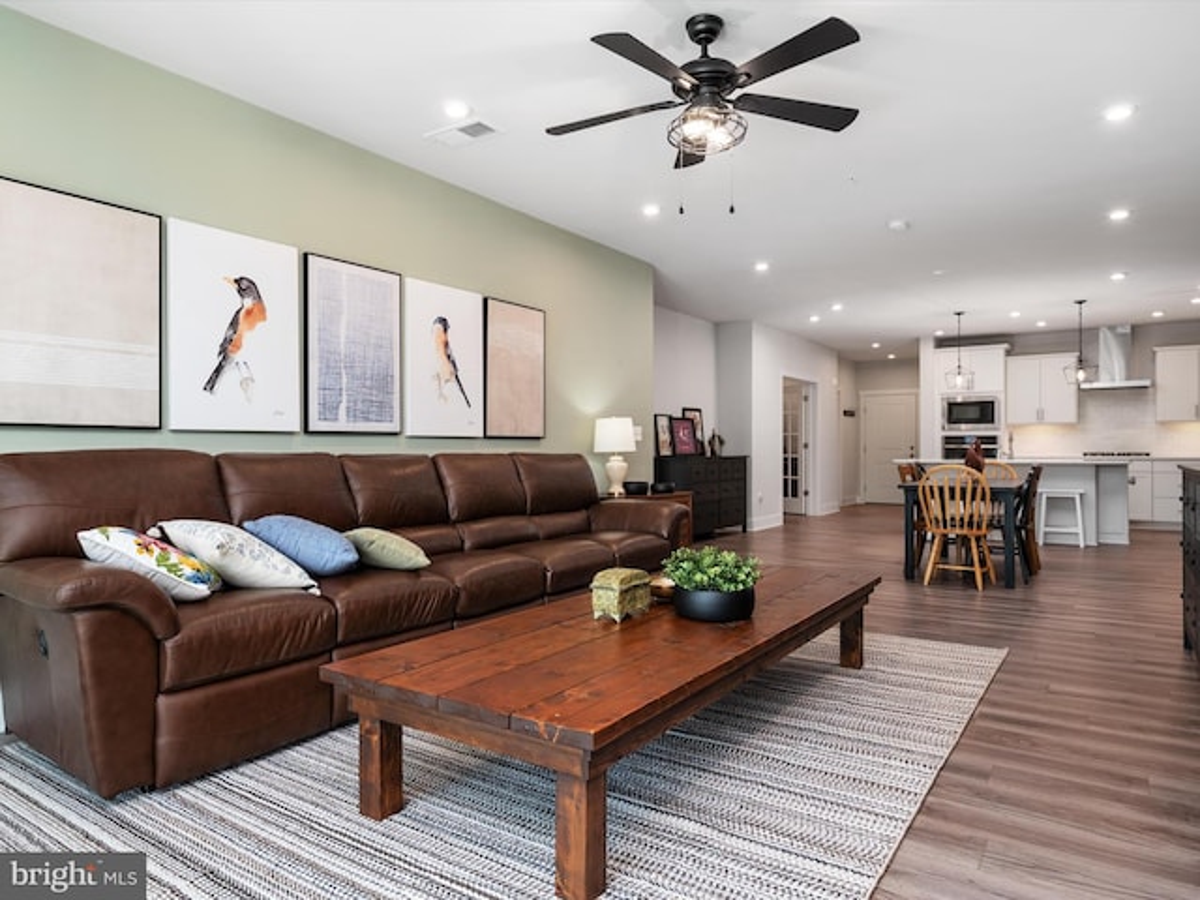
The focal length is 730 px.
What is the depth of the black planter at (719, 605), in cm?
249.2
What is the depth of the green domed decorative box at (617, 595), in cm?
253.7
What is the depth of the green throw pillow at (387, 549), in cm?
310.5
